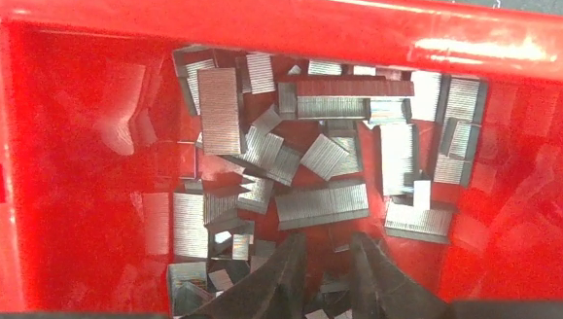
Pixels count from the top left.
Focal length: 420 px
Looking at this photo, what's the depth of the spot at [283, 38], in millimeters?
68 millimeters
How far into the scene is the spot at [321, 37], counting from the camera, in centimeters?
6.7 centimeters
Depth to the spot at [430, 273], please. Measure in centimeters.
14.9 centimeters
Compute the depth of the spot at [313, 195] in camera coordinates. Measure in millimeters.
143 millimeters
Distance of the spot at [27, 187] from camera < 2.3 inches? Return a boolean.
false
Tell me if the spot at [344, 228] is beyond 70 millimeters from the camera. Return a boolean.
true
